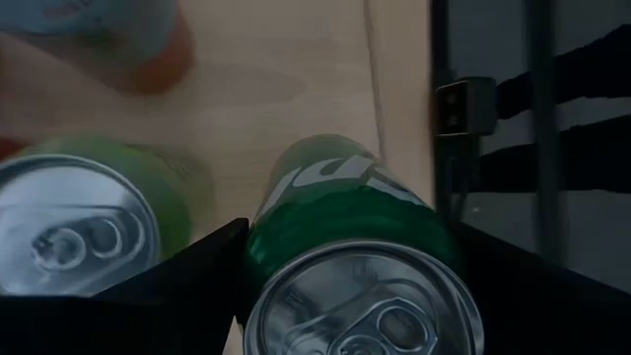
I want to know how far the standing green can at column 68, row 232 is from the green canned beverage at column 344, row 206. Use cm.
~8.1 cm
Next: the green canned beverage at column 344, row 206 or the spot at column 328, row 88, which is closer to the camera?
the green canned beverage at column 344, row 206
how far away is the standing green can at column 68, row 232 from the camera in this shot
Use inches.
~3.6 in
